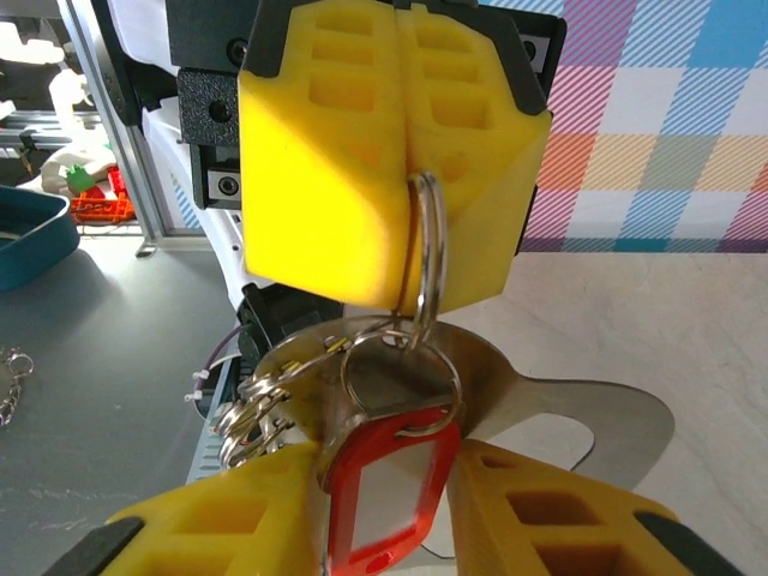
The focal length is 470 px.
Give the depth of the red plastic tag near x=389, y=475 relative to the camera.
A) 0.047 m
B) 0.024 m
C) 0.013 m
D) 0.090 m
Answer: D)
